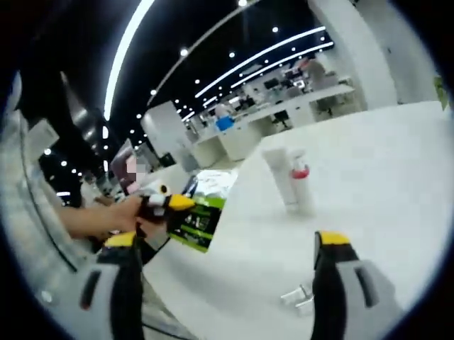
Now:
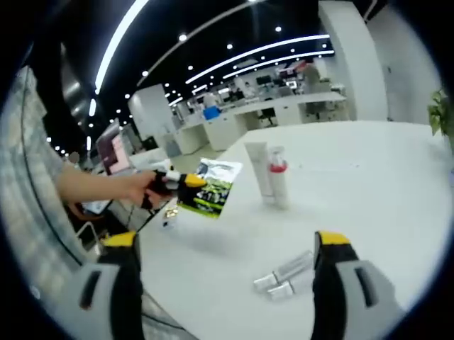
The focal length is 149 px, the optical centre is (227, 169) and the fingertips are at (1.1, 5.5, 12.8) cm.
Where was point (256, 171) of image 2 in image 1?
[277, 179]
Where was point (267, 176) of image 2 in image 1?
[289, 183]
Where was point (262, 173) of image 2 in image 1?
[283, 181]
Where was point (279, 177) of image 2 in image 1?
[302, 182]
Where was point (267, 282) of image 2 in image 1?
[295, 296]
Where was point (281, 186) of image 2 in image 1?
[304, 192]
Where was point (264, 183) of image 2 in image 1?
[287, 191]
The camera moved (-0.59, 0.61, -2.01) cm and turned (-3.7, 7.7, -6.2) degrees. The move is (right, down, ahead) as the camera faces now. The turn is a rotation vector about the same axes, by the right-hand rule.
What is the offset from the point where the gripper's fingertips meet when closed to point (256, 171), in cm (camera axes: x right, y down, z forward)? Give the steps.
Same point in image 1: (277, 179)
Lens distortion: small
With the camera's turn undone = (277, 179) rotated by (3.7, -7.7, 6.2) degrees = (255, 173)
Parallax in y = 173 − 171 = 2 px, too small to triangulate
Estimated depth ≈ 36.8 cm
Right of the camera ≈ 7.3 cm
Down from the camera ≈ 0.7 cm
From the fingertips = (right, down, depth) − fingertips = (7.3, 0.7, 36.8) − (1.1, 5.5, 12.8) = (6.2, -4.8, 24.0) cm
If I closed now, would that point be between the fingertips? no
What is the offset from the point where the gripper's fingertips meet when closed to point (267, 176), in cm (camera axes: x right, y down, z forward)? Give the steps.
Same point in image 1: (289, 183)
Lens distortion: small
With the camera's turn undone = (289, 183) rotated by (3.7, -7.7, 6.2) degrees = (265, 178)
Parallax in x = 265 − 267 = -2 px, too small to triangulate
Estimated depth ≈ 35.5 cm
Right of the camera ≈ 9.7 cm
Down from the camera ≈ 1.9 cm
From the fingertips = (right, down, depth) − fingertips = (9.7, 1.9, 35.5) − (1.1, 5.5, 12.8) = (8.6, -3.6, 22.7) cm
If I closed now, would that point be between the fingertips? no
